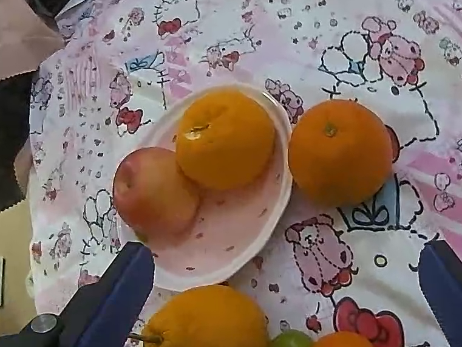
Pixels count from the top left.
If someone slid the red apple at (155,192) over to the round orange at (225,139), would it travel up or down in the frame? up
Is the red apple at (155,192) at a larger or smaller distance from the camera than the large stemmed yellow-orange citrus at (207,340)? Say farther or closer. farther
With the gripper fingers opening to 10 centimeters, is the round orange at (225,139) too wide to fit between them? No.
